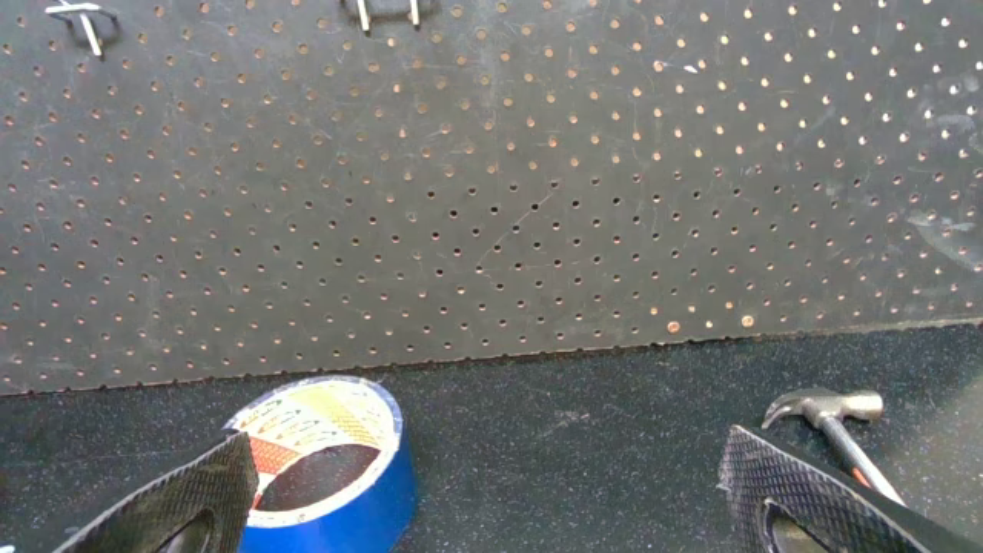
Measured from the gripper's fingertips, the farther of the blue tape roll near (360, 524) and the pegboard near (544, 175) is the pegboard.
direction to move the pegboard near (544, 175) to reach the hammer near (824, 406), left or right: right
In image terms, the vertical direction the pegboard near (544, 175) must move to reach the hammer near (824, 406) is down.
